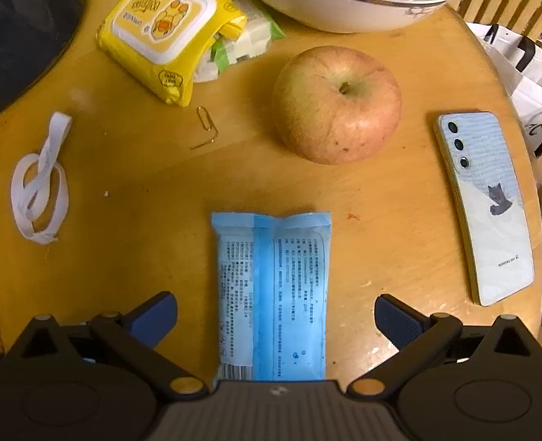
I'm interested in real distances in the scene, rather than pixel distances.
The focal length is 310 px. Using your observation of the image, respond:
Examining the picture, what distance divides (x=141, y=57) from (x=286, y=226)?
16.1cm

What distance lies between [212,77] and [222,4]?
5.9 cm

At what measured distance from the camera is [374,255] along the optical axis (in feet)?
0.685

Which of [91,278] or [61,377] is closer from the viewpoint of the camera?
[61,377]

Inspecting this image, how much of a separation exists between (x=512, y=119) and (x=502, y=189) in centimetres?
9.1

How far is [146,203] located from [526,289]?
1.086 feet

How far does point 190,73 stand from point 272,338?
0.177 m

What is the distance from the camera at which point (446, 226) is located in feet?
0.696

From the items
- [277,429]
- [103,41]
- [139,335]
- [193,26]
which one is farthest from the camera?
[103,41]

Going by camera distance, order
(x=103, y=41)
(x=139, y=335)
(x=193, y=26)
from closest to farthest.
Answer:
(x=139, y=335) → (x=193, y=26) → (x=103, y=41)

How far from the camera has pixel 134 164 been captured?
214 millimetres

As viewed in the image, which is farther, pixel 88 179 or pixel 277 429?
pixel 88 179

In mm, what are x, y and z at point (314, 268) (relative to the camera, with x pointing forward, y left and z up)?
(188, -27, -30)

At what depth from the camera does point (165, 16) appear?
0.177m

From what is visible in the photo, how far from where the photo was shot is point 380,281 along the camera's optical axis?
20.7 cm

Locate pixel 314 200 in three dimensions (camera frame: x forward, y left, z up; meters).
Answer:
(0.213, -0.030, 0.014)

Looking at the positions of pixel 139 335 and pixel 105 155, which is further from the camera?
pixel 105 155

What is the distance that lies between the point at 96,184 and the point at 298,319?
17.8 centimetres

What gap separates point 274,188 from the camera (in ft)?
0.700

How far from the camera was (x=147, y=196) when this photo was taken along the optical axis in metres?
0.212

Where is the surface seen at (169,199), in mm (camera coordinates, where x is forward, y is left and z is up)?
(212, 72, 15)

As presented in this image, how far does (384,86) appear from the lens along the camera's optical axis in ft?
0.498

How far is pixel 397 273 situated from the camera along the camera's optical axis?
0.207 meters
